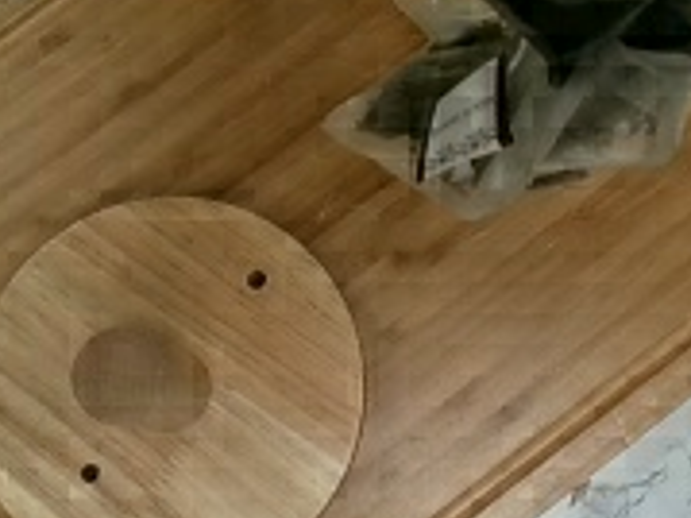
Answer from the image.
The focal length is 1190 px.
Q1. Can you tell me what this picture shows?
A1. A round wooden piece with two dark holes and a darker round patch sits on a wooden surface near a crumpled clear plastic bag with dark contents and a white label.

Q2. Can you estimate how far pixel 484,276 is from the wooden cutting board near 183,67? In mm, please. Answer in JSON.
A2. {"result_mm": 146}

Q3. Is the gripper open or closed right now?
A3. I can't tell, because no gripper fingers are visible in the photo.

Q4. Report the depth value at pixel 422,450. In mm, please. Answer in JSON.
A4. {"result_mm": 451}

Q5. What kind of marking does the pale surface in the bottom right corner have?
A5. Grey, marble-like veins

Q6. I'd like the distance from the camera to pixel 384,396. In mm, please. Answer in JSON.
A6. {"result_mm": 455}

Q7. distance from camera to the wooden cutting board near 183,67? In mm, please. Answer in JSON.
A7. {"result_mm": 480}

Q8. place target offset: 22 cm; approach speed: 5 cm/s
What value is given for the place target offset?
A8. 22 cm

